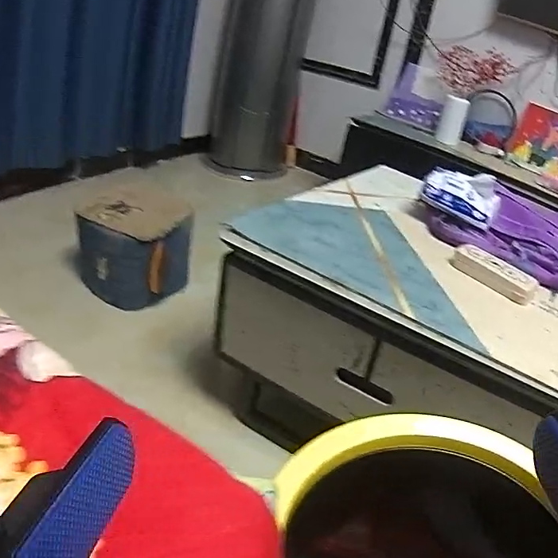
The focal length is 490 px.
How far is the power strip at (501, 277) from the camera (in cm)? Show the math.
Physical size: about 16.5 cm
Edges: (455, 250), (535, 297)
Size in the image = sqrt((535 - 455)^2 + (297 - 250)^2) = 93 px
Distance from the camera = focal length * physical size / size in the image = 490 * 16.5 / 93 = 86.9 cm
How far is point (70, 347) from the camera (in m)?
1.076
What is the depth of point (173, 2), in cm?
173.9
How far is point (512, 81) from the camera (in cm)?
186.4
